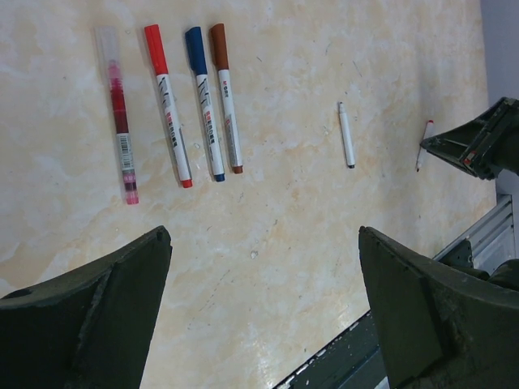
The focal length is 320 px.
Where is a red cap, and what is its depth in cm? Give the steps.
Pixel: (152, 32)
Edges: (150, 25), (161, 73)
Apparent size = sqrt((161 - 150)^2 + (73 - 25)^2) = 49 px
Real size ≈ 3.9 cm
Distance from the camera = focal length * real size / apparent size = 320 * 3.9 / 49 = 25.5 cm
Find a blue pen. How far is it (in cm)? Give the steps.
Pixel: (193, 36)
Edges: (192, 28), (217, 181)
Apparent size = sqrt((217 - 192)^2 + (181 - 28)^2) = 155 px
Real size ≈ 13.9 cm
Distance from the camera = focal length * real size / apparent size = 320 * 13.9 / 155 = 28.7 cm
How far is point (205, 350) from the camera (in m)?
0.318
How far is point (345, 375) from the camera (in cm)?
43.3
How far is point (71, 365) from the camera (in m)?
0.074
